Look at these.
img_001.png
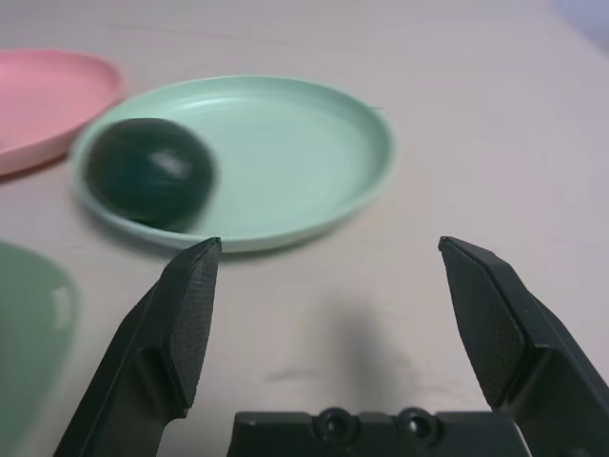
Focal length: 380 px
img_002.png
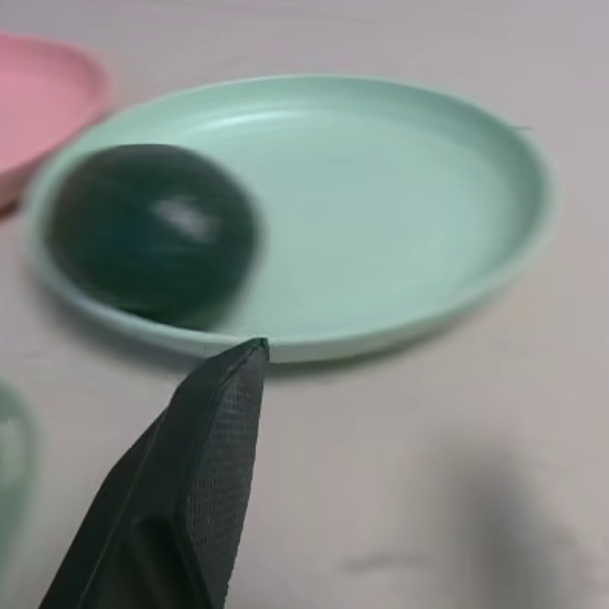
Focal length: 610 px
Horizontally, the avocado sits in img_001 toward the left.
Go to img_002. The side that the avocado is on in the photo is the left.
